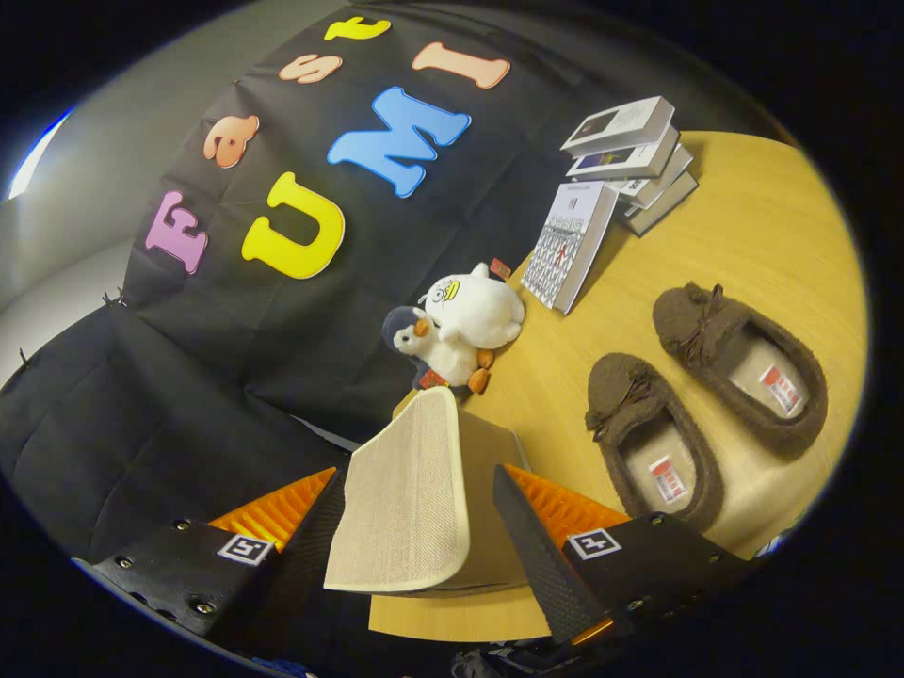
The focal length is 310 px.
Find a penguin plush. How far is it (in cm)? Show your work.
Pixel: (444, 356)
Edges: (382, 327), (484, 388)
Size in the image = sqrt((484 - 382)^2 + (388 - 327)^2) = 119 px
Physical size ≈ 23.7 cm
Depth = focal length * physical size / size in the image = 310 * 23.7 / 119 = 61.7 cm
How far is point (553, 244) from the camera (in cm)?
50.2
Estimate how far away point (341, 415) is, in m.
1.15
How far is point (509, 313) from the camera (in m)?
0.56
